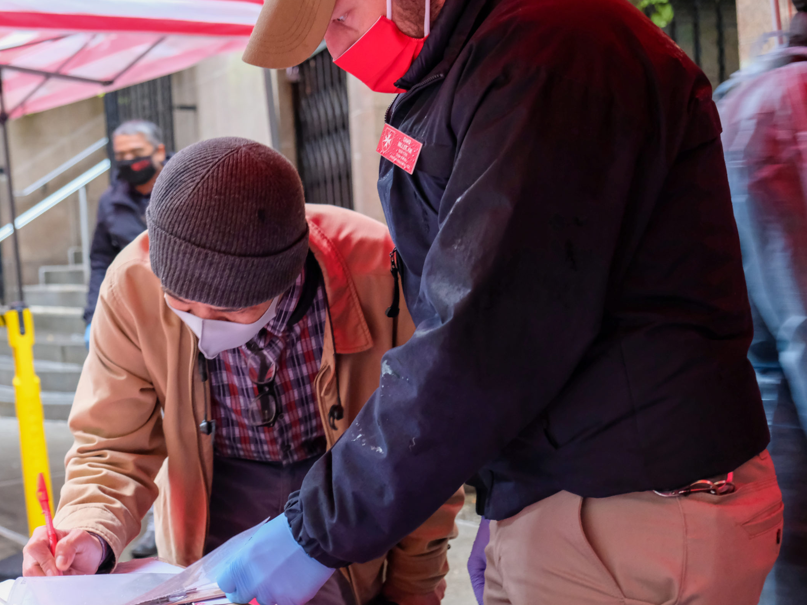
The estimated depth of the blurred person in background located at (125, 222) from the camera is 4.04m.
The longest side of the blurred person in background located at (125, 222) is approximately 1.44m.
The segment joining the blurred person in background located at (125, 222) and the red pen located at (46, 513) has a length of 2.11m.
The photo places the red pen located at (46, 513) at a depth of 2.01m.
